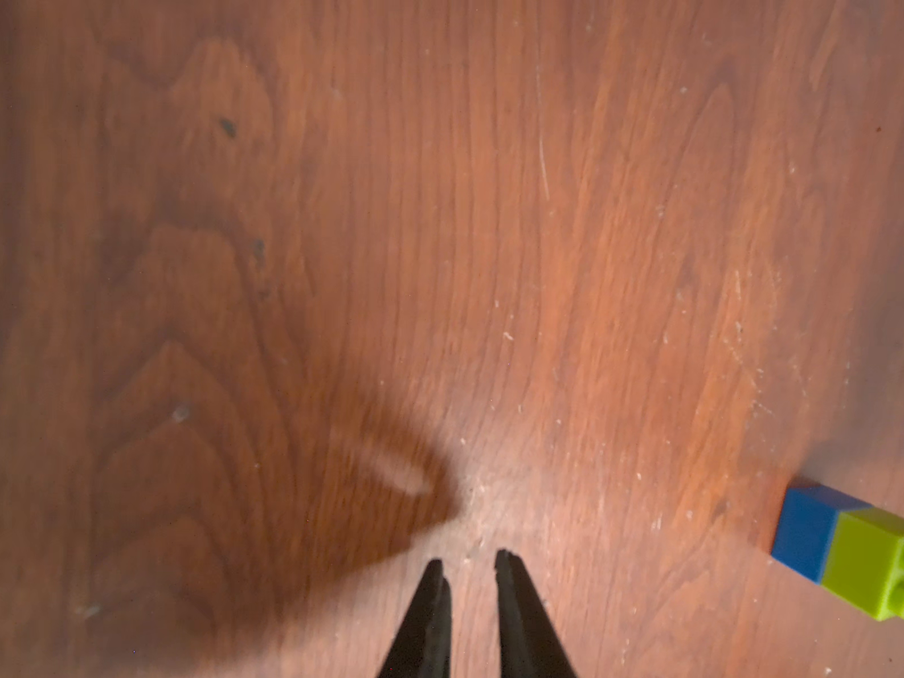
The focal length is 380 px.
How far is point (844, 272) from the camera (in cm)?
15.9
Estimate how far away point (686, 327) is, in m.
0.130
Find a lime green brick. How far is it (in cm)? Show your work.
Location: (886, 551)
Edges: (869, 613), (898, 517)
Apparent span = sqrt((898 - 869)^2 + (613 - 517)^2) = 100 px
True span ≈ 3.7 cm
Depth = focal length * true span / apparent span = 380 * 3.7 / 100 = 14.1 cm
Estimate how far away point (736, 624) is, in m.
0.170
